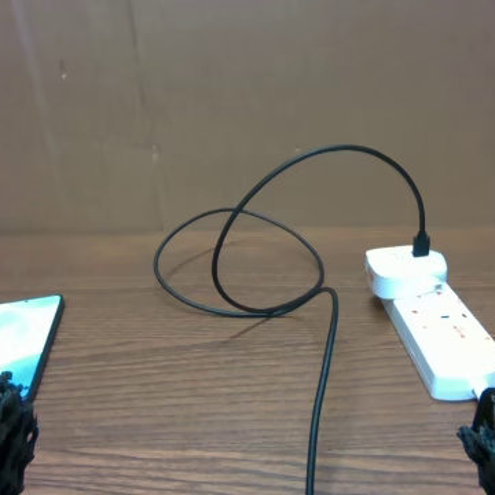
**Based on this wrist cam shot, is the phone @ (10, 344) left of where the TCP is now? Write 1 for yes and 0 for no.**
1

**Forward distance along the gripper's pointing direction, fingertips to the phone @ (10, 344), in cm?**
Along the tool axis, the phone @ (10, 344) sits beyond the tool tip by 25.8 centimeters.

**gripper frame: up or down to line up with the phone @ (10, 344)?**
For pointing at the phone @ (10, 344), the required vertical shift in the gripper's own frame is down.

